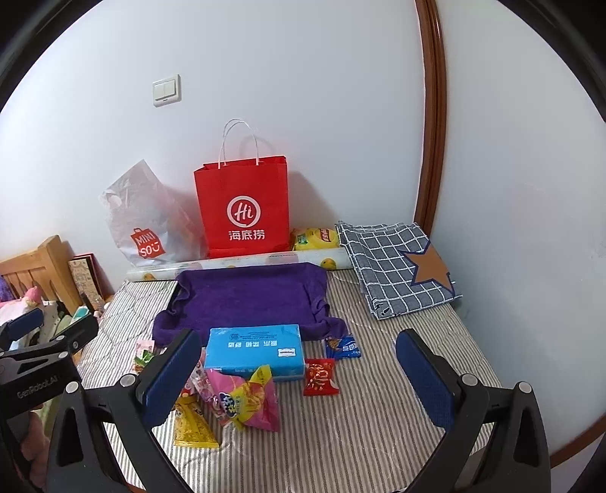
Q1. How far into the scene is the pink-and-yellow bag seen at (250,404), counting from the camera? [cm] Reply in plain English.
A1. The pink-and-yellow bag seen at (250,404) has a depth from the camera of 26.6 cm.

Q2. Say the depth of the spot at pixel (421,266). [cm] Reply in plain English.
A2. The distance from the camera to the spot at pixel (421,266) is 56.1 cm.

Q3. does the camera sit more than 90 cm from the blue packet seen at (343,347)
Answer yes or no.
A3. no

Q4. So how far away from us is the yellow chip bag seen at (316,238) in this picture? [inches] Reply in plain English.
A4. The yellow chip bag seen at (316,238) appears at a camera distance of 26.4 in.

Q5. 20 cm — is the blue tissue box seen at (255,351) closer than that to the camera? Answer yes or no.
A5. no

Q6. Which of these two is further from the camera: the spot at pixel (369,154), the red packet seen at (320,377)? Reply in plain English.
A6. Of the spot at pixel (369,154) and the red packet seen at (320,377), the one with the larger depth is the spot at pixel (369,154).

